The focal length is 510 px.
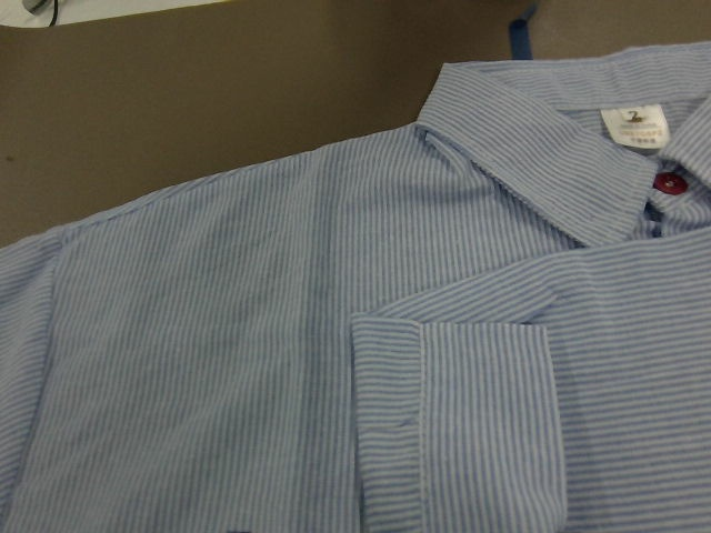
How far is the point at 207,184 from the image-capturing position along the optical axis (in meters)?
0.246

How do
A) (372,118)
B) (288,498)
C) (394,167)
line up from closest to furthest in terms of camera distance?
(288,498) → (394,167) → (372,118)

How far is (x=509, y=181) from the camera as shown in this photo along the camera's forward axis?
217 millimetres

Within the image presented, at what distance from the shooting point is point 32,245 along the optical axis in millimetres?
241

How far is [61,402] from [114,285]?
52 millimetres

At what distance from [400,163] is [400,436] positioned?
11.9 cm

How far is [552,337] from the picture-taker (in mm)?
184

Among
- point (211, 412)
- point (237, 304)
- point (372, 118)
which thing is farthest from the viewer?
point (372, 118)

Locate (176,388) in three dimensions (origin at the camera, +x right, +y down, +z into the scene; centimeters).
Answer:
(-7.0, 4.8, 19.8)

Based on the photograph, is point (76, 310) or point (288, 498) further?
point (76, 310)

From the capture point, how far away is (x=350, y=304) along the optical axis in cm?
20.4

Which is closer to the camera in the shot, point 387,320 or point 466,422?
point 466,422

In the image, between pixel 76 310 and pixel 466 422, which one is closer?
pixel 466 422

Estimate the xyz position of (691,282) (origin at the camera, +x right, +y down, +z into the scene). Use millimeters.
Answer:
(122, 6, 187)

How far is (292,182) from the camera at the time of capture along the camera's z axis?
0.241m

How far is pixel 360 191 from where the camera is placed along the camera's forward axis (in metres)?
0.231

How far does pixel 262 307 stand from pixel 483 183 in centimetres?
10.7

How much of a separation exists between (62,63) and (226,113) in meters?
0.128

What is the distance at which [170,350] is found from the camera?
205mm

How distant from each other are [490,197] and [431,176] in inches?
1.06

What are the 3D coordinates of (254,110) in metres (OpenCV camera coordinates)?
(-0.054, -0.081, 0.270)

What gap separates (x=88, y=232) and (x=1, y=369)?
6.8 cm

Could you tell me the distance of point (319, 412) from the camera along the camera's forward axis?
18.4 cm
